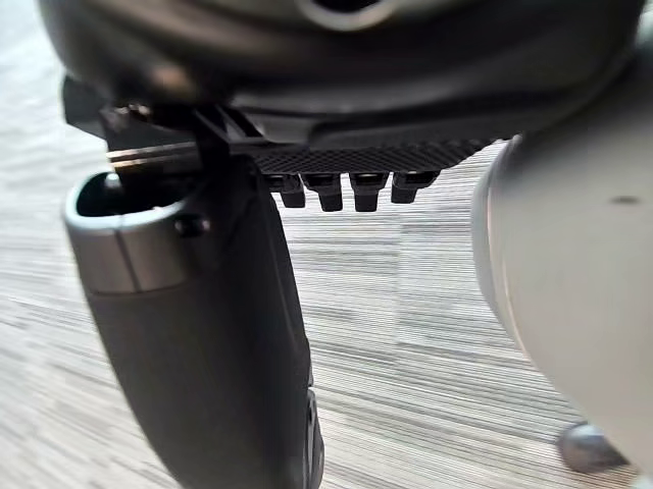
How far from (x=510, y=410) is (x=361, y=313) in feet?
0.91

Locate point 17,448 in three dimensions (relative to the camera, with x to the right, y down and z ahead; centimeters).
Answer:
(-110.5, 70.5, 103.5)

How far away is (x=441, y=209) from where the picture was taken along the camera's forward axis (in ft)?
1.77

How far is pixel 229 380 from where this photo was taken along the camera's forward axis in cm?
5.0

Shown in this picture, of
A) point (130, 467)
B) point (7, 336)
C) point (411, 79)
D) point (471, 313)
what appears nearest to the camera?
point (411, 79)

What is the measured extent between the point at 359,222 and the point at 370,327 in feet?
0.66

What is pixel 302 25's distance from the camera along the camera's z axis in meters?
0.04

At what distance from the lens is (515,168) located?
0.07 metres

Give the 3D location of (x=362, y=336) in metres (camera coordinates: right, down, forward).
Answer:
(0.057, 0.166, 0.580)

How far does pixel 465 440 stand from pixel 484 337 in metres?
0.17

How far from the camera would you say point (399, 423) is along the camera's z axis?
1.784 feet

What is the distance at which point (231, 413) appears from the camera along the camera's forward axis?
0.171ft

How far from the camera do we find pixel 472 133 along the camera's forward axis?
0.05 meters

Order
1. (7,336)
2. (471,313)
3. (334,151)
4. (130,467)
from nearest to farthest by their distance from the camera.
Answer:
1. (334,151)
2. (471,313)
3. (130,467)
4. (7,336)

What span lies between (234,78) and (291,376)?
57 mm

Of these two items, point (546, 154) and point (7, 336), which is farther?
point (7, 336)

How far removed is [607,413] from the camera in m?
0.07

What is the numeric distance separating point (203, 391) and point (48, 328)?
1.34 metres

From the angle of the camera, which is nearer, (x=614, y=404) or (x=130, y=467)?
(x=614, y=404)

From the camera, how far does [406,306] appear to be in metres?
0.55

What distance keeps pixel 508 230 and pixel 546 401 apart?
0.53m

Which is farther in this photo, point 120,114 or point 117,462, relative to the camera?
point 117,462

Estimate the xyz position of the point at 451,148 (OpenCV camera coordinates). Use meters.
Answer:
(0.027, -0.022, 0.069)
